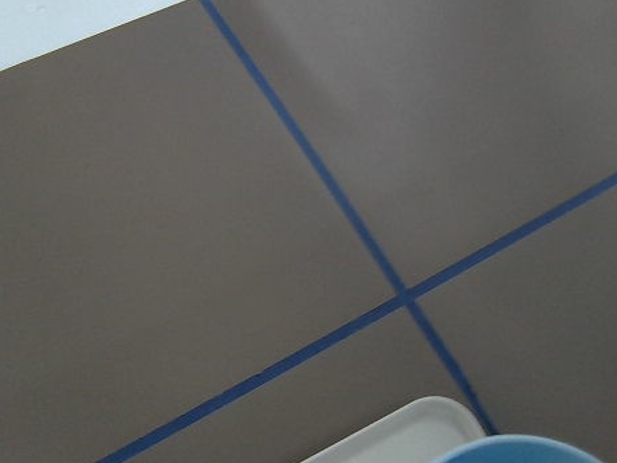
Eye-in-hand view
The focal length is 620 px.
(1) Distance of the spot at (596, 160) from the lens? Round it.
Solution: I'd say 58 centimeters.
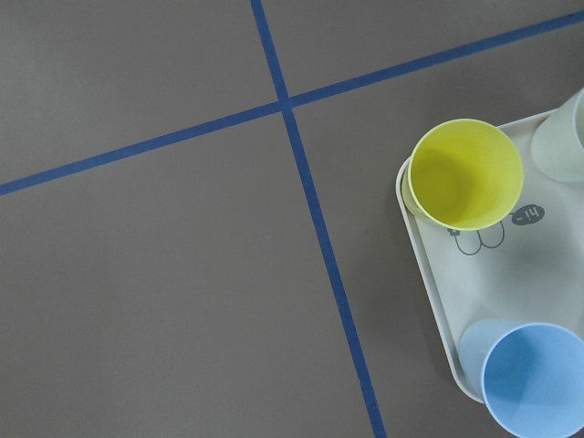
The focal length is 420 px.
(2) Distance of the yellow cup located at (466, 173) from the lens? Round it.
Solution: I'd say 36 centimeters.
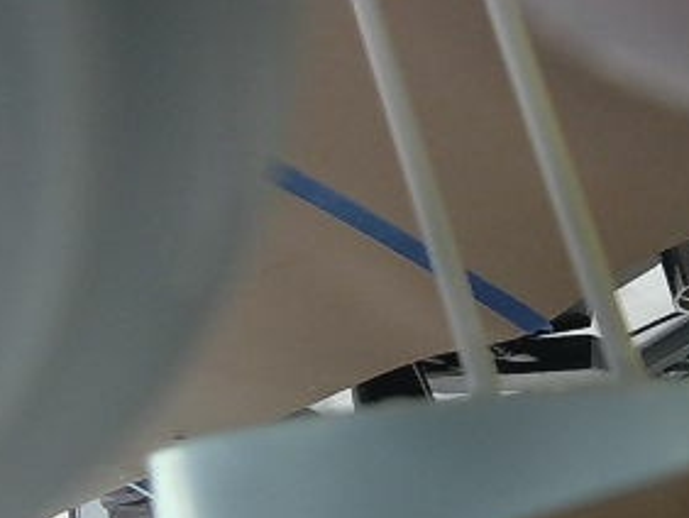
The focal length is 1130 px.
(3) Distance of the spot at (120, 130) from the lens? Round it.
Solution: I'd say 11 centimeters.
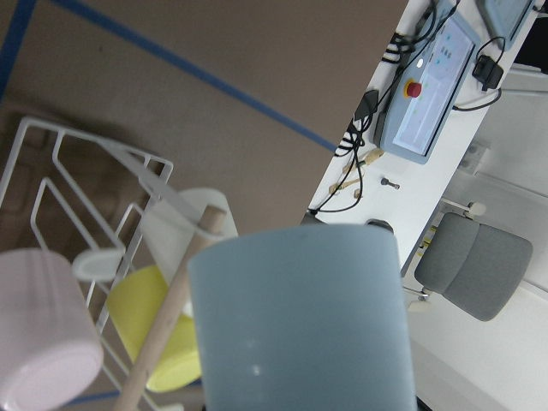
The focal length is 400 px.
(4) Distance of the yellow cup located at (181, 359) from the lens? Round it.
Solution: I'd say 29 centimeters.
